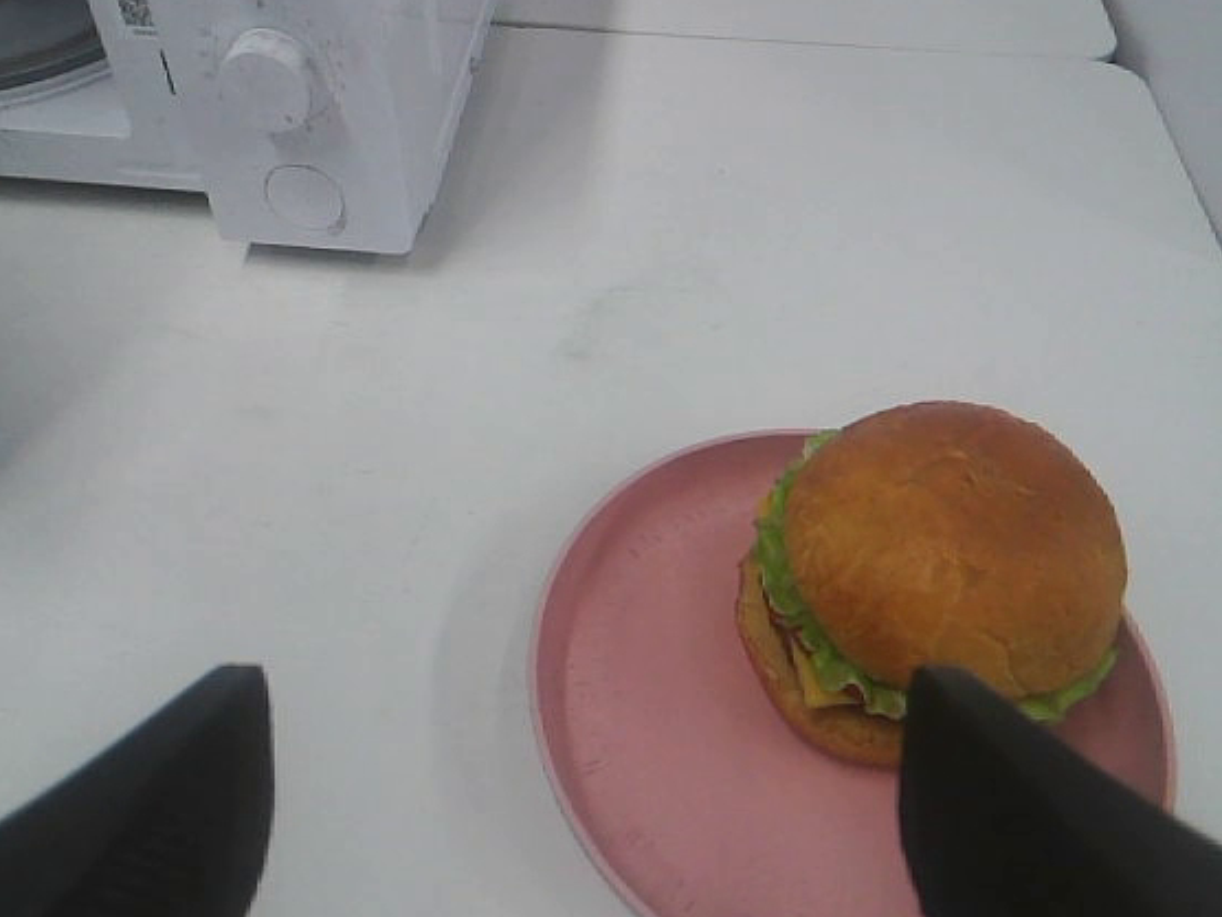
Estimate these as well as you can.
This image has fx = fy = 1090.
**Please work out how wide the round button at (x=306, y=199) is. Answer in cm. Digits only.**
3.5

**In this picture, how far from the camera is the round button at (x=306, y=199)? Answer in cm. Digits only.**
50.2

